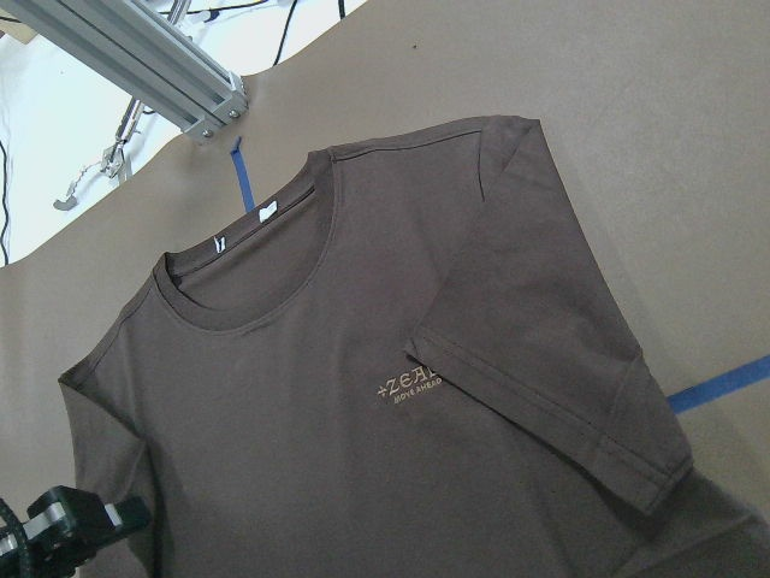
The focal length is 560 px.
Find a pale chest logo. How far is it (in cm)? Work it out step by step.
Position in the image: (418, 379)
Edge pixels: (380, 397), (435, 373)
Size in pixels = √((435 − 380)² + (397 − 373)²) = 60 px
Physical size ≈ 4.2 cm
Distance = focal length × physical size ÷ size in pixels = 560 × 4.2 ÷ 60 = 39.2 cm
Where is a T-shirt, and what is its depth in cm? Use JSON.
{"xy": [389, 378], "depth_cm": 37.4}
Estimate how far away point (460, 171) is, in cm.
39.6
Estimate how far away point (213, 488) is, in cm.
41.6
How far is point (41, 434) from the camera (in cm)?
52.9
